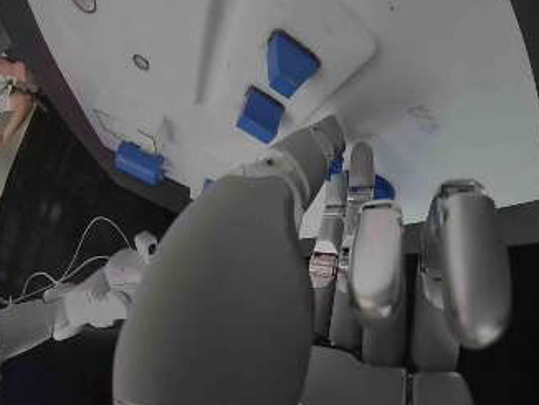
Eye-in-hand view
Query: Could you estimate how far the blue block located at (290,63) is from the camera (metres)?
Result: about 0.084 m
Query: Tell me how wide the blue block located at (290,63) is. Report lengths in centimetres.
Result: about 1.9 cm
